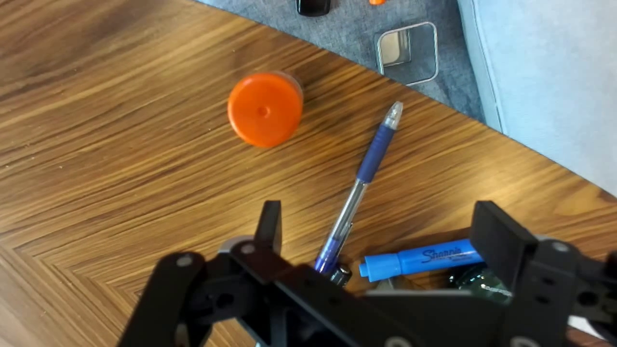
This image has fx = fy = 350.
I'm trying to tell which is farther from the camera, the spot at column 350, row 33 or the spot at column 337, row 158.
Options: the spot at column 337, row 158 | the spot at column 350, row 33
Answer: the spot at column 350, row 33
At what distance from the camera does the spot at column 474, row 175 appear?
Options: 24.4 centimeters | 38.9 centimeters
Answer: 24.4 centimeters
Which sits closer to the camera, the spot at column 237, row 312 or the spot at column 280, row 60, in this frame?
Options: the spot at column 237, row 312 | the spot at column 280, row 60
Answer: the spot at column 237, row 312
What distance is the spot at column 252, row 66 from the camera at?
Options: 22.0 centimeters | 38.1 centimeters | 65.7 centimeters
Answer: 22.0 centimeters
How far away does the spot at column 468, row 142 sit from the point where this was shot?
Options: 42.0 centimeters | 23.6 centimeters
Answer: 23.6 centimeters
